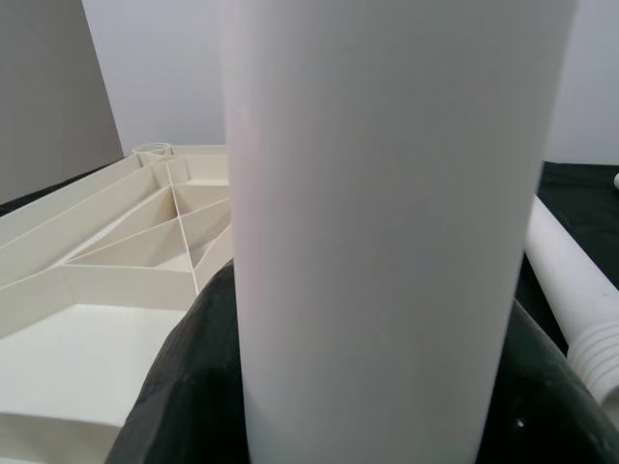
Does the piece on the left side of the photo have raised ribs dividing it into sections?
Yes, it has raised ribs dividing it into sections.
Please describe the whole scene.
A large, smooth white cylindrical object dominates the foreground, with dark gripper parts visible on either side of it. To the left lies a cream-coloured plastic piece with raised ribs and a small ring at its far corner, and to the right a white tube with a ridged end rests on a dark surface. Plain, pale grey walls form the background.
how far away is the leg at x=388, y=241 from the camera in this shot
Measure in inches. Answer in JSON.
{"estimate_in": 2}
Looking at this photo, what's the depth of point x=122, y=191, in inches? Answer in JSON.
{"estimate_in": 18}
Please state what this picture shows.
The picture shows a close view of a smooth white cylindrical object in front of a dark gripper, with a cream-coloured ribbed panel and another white tube behind it.
Can you tell how far point x=26, y=329 is from the camera, in inches? Answer in JSON.
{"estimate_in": 11}
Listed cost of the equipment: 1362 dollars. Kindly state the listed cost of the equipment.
The listed cost of the equipment is 1362 dollars.
